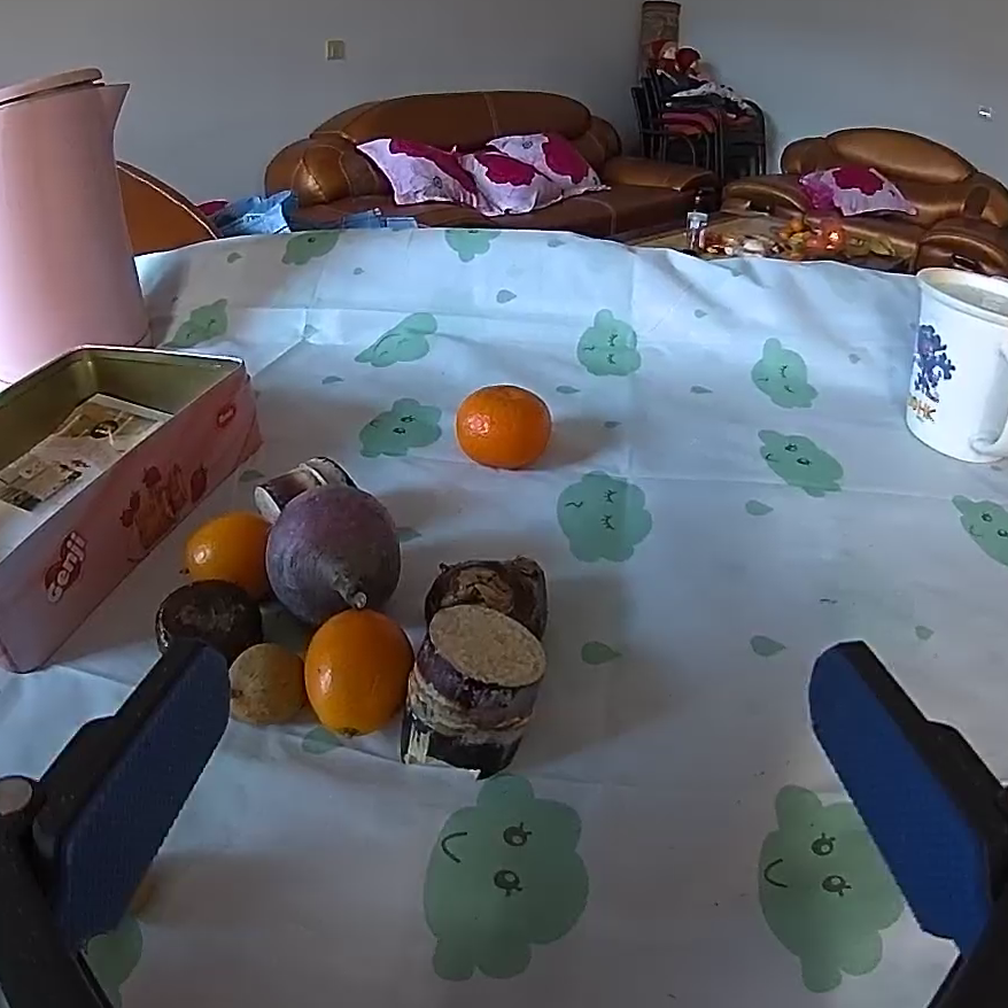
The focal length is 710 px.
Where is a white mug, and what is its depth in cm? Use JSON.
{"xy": [975, 381], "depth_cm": 33.7}
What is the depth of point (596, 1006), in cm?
13.3
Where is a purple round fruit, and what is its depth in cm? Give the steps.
Position in the image: (331, 555)
Opposite edges: (267, 568), (398, 538)
Span in the image = √((398 − 267)² + (568 − 538)²) = 134 px
True span ≈ 4.8 cm
Distance from the camera = focal length × true span ÷ span in the image = 710 × 4.8 ÷ 134 = 25.4 cm
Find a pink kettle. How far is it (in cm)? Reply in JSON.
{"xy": [32, 216], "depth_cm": 38.3}
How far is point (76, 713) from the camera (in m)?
0.206
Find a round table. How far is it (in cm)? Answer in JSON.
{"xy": [738, 571], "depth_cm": 28.3}
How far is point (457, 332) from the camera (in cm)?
49.8
